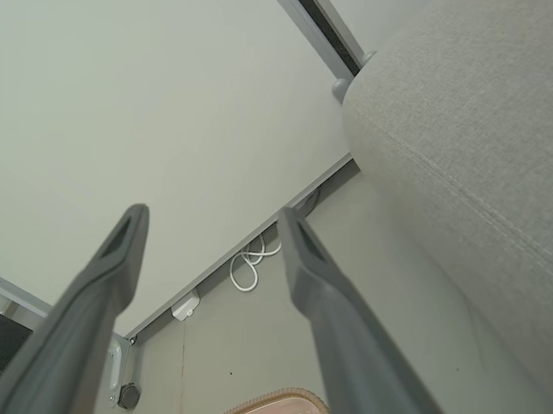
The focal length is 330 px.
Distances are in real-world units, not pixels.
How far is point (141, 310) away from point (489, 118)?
0.940m

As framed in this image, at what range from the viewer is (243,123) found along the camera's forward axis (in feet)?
2.347

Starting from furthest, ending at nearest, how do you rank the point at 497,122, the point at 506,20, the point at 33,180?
the point at 33,180, the point at 506,20, the point at 497,122

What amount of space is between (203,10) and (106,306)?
657 mm

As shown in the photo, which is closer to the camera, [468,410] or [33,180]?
[468,410]

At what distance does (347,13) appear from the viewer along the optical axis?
657 millimetres

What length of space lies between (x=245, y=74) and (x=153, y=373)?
844mm

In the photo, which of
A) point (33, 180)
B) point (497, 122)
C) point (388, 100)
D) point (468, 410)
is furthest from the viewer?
point (33, 180)

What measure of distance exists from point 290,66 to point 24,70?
0.533 metres

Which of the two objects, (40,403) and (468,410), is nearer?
(40,403)

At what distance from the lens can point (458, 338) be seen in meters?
0.514

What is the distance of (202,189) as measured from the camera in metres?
0.770

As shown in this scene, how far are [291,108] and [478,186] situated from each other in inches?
21.00

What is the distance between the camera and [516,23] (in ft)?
0.918

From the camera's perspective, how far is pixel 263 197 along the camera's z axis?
2.704 feet

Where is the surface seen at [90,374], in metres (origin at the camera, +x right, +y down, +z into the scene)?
(-0.036, 0.033, 0.058)

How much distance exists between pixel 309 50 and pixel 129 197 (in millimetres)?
517

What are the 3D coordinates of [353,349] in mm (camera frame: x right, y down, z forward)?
(14, 28, 66)

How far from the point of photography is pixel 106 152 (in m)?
0.665

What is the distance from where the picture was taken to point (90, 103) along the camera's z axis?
60.6cm

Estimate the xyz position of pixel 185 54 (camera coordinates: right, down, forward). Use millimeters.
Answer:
(-179, -303, 612)

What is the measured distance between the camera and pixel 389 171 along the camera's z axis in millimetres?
360
